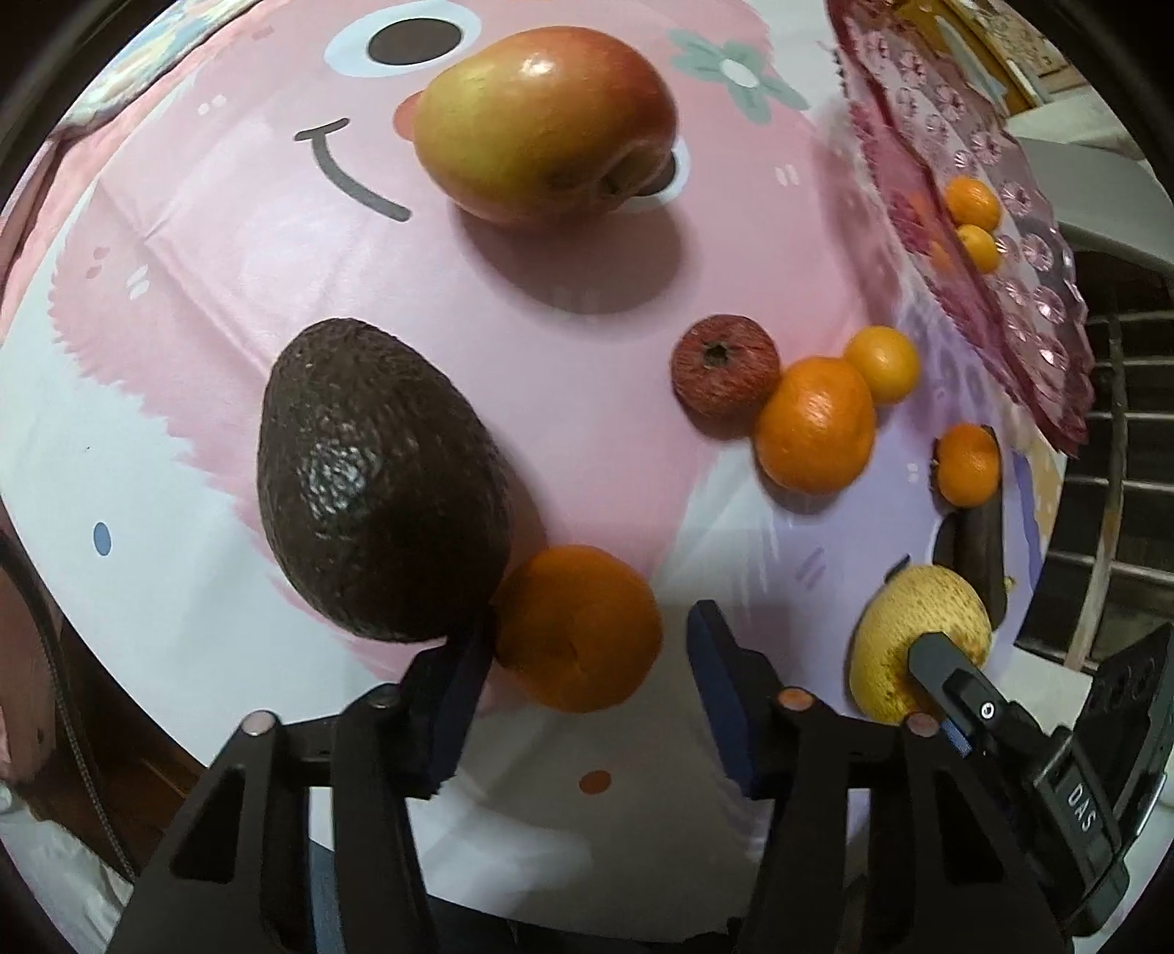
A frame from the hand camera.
the dark avocado at (x=381, y=478) vs the orange at (x=577, y=614) farther - The orange
